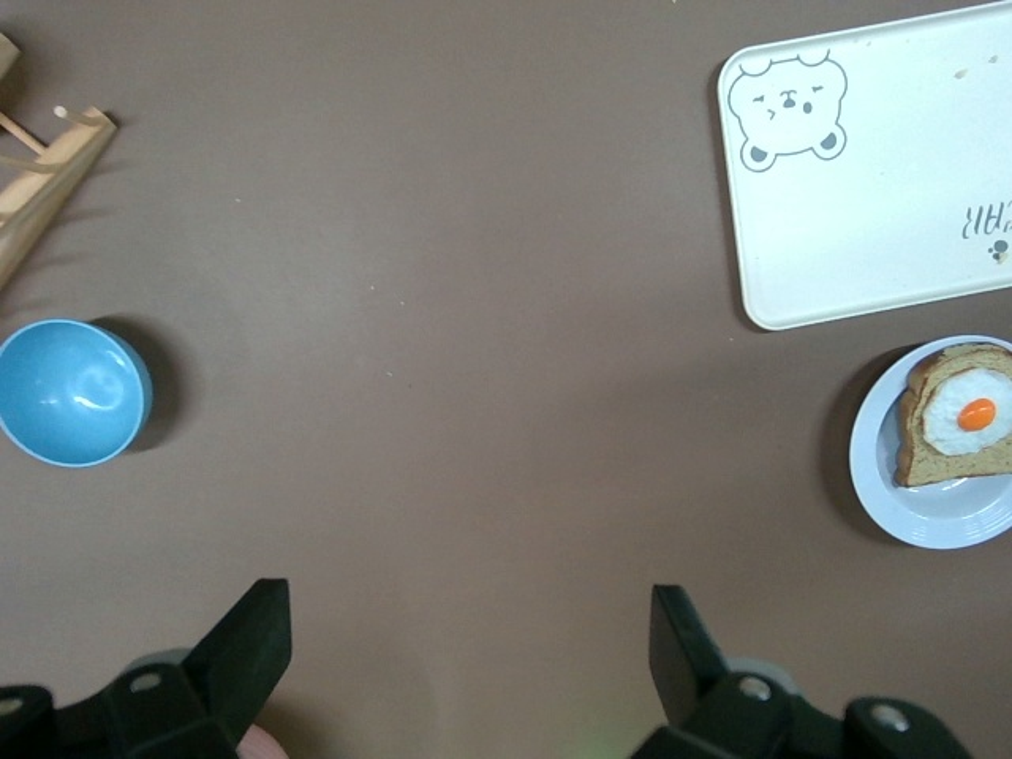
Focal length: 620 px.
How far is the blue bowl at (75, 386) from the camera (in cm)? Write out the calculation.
Real size ≈ 13.4 cm
Edge pixels: (75, 321), (75, 465)
Apparent size = 465 - 321 = 144 px
Depth = focal length × real size / apparent size = 620 × 13.4 / 144 = 57.7 cm
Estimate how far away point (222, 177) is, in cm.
57.2
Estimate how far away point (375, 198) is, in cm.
58.1
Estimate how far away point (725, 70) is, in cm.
57.0
